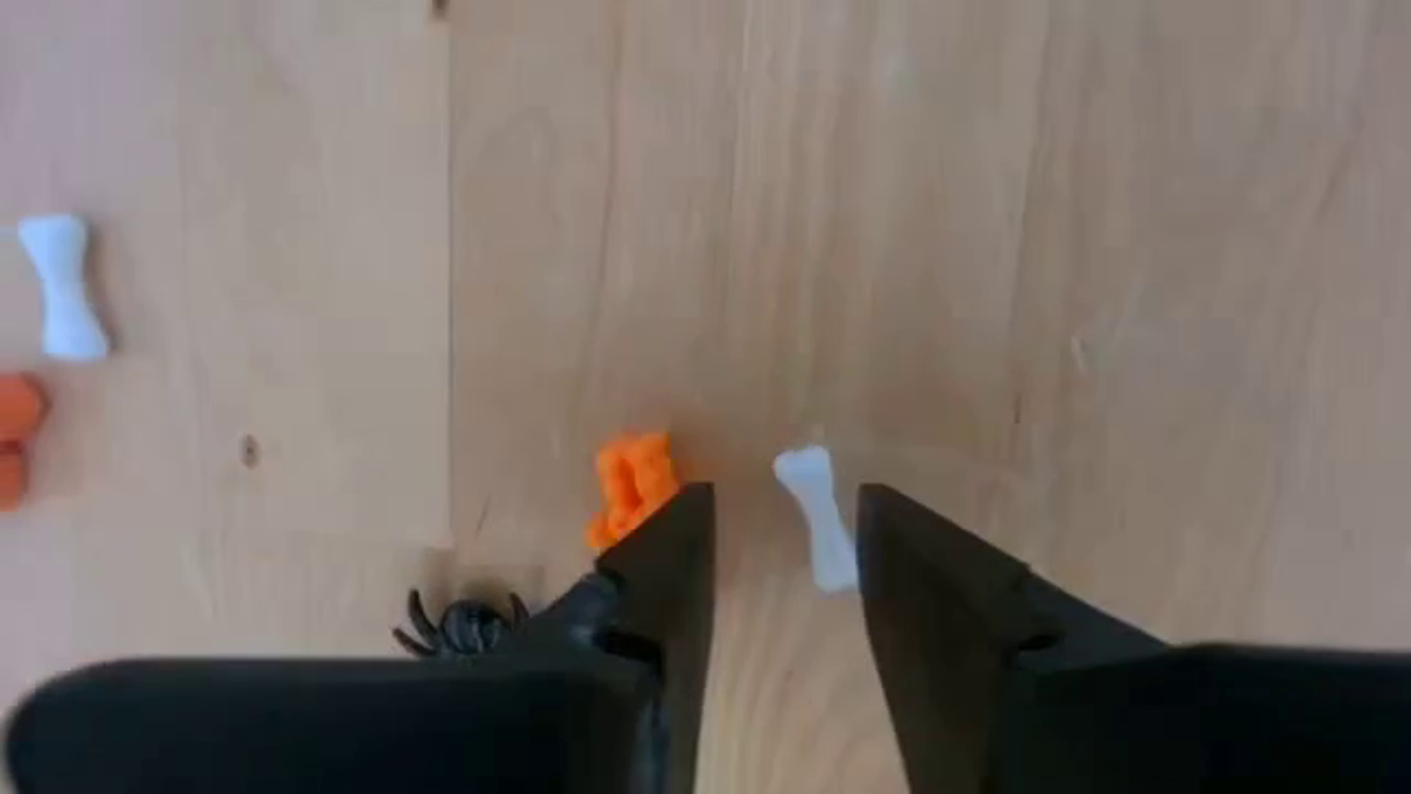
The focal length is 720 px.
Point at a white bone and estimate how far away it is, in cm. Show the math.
Pixel: (816, 519)
Edge pixels: (799, 451), (837, 590)
Size in pixels = sqrt((837 - 799)^2 + (590 - 451)^2) = 144 px
Actual size ≈ 2.2 cm
Distance = focal length * actual size / size in pixels = 720 * 2.2 / 144 = 11.0 cm
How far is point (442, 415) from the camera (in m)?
0.11
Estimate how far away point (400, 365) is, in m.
0.11
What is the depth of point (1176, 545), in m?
0.10
